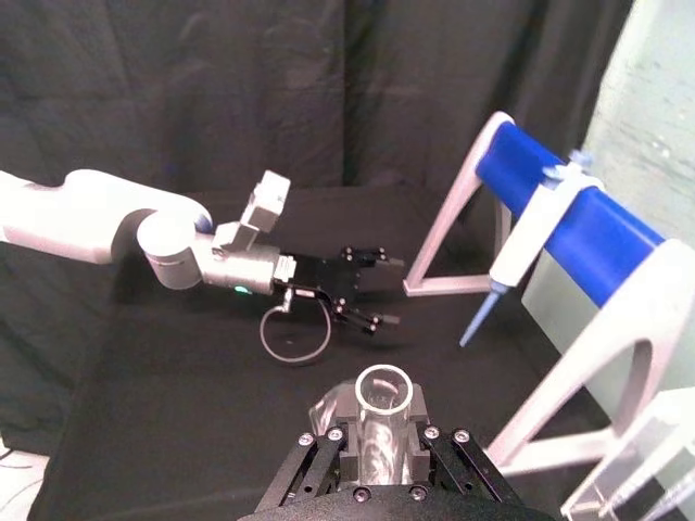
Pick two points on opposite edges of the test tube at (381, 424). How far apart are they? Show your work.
True size ≈ 1.7 cm
Opposite edges: (357, 424), (407, 424)
Apparent size = 407 - 357 = 50 px
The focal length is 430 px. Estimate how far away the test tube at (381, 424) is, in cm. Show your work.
Depth = focal length * true size / apparent size = 430 * 1.7 / 50 = 14.6 cm
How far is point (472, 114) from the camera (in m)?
0.851
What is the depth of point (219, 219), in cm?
79.5
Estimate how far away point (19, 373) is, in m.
1.064
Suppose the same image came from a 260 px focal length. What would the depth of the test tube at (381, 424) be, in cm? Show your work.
Depth = focal length * true size / apparent size = 260 * 1.7 / 50 = 8.8 cm
